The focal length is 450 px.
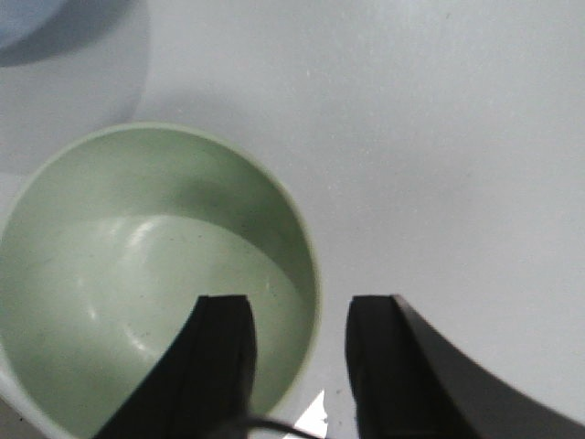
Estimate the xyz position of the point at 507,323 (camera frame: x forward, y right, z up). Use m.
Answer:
(0.212, 0.102, -0.053)

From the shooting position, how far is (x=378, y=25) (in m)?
0.219

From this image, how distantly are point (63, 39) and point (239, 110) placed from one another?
0.323ft

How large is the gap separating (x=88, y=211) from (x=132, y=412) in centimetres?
14.1

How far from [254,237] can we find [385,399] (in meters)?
0.132

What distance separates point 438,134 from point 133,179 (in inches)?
5.58

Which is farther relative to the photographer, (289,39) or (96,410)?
(289,39)

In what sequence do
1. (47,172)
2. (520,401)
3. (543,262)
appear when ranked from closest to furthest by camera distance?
(520,401) < (47,172) < (543,262)

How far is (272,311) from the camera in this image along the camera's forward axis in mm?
201

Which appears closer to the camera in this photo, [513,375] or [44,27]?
[513,375]

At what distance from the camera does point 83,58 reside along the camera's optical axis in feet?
0.760

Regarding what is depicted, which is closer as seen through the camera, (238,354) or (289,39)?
(238,354)

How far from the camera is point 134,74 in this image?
0.751ft

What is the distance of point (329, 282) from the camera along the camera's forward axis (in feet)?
0.725

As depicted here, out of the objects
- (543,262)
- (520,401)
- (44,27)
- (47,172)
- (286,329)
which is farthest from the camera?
(44,27)

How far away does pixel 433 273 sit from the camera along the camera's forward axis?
8.51 inches

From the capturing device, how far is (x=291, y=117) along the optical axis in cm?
22.3

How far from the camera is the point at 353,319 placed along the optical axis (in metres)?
0.102

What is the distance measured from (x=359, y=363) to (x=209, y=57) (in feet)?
0.589

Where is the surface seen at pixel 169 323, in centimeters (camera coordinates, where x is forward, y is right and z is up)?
(21.6, -5.7, -5.5)

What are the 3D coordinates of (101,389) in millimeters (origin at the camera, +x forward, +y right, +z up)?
(195, -81, -77)

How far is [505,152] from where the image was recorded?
0.213 meters

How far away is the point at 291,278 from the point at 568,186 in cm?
13.5
